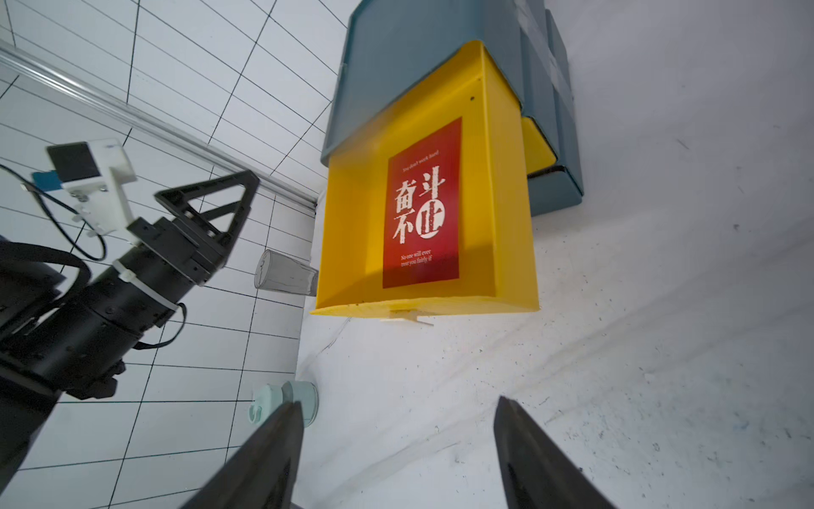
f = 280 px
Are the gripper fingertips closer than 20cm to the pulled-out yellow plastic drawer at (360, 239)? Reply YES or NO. NO
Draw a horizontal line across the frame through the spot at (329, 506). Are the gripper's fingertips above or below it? above
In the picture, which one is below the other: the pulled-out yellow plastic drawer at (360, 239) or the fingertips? the fingertips
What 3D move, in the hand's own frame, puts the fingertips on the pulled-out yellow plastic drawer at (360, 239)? left 4.4cm, down 4.1cm, forward 23.2cm
